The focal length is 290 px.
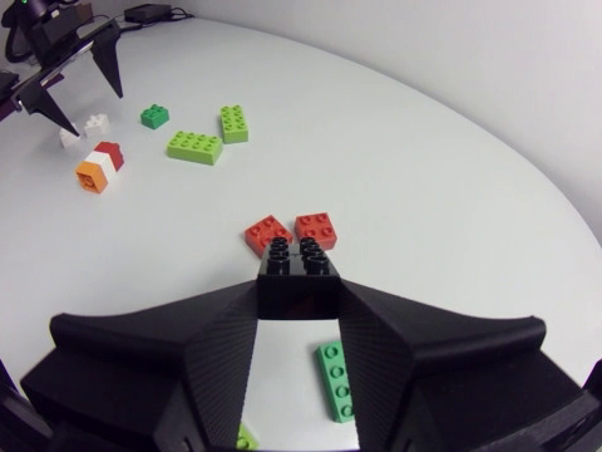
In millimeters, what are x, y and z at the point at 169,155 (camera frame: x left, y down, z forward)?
(163, -86, 320)

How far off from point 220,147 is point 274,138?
77mm

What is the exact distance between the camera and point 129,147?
32.9 cm

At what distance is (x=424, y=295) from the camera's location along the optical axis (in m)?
0.26

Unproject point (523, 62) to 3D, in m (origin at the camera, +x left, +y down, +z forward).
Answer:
(-0.437, -0.312, 0.358)

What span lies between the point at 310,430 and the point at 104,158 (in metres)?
0.34

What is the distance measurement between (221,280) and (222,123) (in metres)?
0.21

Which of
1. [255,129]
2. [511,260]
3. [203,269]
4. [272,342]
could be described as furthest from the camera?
[255,129]

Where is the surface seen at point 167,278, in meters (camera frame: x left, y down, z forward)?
(0.120, 0.048, 0.234)

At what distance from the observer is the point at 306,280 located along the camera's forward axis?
0.10 m

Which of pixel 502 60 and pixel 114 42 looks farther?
pixel 502 60

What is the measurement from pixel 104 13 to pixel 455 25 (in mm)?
1784

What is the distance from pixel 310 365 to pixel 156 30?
100.0 cm

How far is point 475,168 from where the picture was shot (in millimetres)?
397

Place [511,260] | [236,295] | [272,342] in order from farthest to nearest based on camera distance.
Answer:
[511,260] → [272,342] → [236,295]

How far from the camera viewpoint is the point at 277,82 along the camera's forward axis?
47.4cm

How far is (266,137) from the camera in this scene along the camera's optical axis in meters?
0.37

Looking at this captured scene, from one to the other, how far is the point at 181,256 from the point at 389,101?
45.1 centimetres

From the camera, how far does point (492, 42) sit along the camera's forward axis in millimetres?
378

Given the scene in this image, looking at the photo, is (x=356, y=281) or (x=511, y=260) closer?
(x=356, y=281)

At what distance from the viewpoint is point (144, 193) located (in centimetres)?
28.5

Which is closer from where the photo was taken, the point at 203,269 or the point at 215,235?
the point at 203,269

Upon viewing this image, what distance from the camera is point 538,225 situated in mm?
341
